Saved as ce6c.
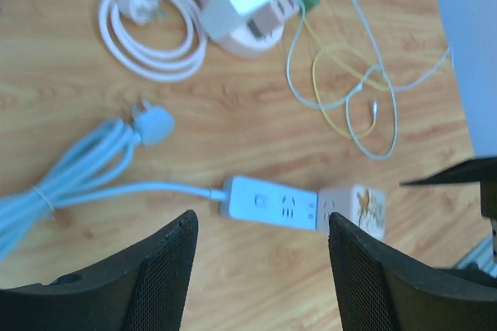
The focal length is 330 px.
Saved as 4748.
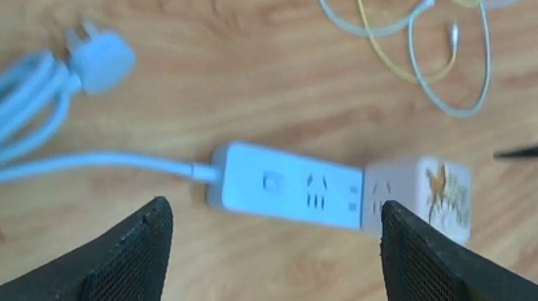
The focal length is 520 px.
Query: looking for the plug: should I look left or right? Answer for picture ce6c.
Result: left
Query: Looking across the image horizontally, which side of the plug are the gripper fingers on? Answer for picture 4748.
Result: right
